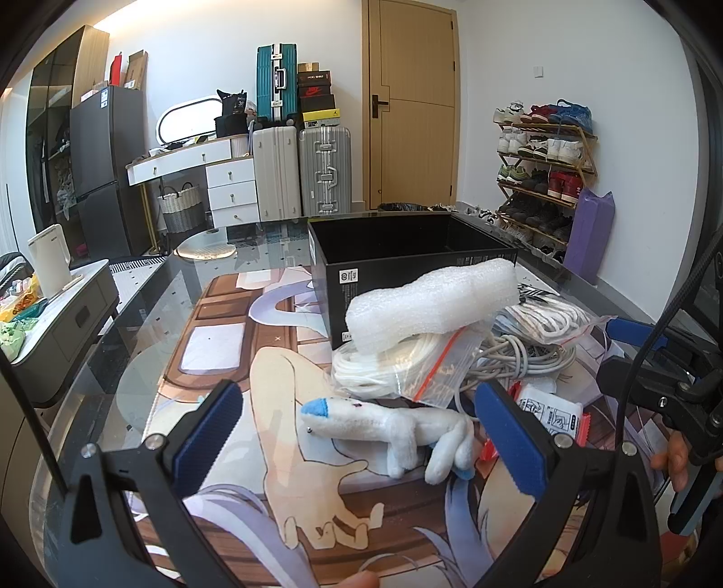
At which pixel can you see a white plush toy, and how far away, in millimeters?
(398, 428), 124 millimeters

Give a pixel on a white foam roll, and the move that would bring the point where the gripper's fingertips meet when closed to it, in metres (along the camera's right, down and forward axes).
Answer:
(434, 302), offset (0.036, -0.034, 0.000)

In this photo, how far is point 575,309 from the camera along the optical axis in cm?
15.8

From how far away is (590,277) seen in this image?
1.150 m

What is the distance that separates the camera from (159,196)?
5.091 feet

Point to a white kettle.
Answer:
[50,266]

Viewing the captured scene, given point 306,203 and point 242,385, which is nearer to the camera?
point 242,385

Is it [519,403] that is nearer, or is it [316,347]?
[519,403]

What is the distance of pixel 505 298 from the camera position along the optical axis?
0.130m

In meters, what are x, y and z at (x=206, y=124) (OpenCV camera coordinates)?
(-1.214, -1.396, 1.622)

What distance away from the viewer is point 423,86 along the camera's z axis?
74.91 inches

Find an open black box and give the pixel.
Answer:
(407, 253)

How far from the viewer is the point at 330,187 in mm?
1790

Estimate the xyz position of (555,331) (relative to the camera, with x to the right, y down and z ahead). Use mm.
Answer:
(127, 20, 147)

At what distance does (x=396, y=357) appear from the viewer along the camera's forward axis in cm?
13.8

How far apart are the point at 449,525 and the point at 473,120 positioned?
2740 mm

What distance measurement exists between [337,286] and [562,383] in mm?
200

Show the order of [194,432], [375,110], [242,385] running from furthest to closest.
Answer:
[375,110] > [242,385] > [194,432]

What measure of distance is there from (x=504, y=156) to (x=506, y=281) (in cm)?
203.3

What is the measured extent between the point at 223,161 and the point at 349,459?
6.449 ft

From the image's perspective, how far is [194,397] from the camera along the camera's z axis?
0.170 metres
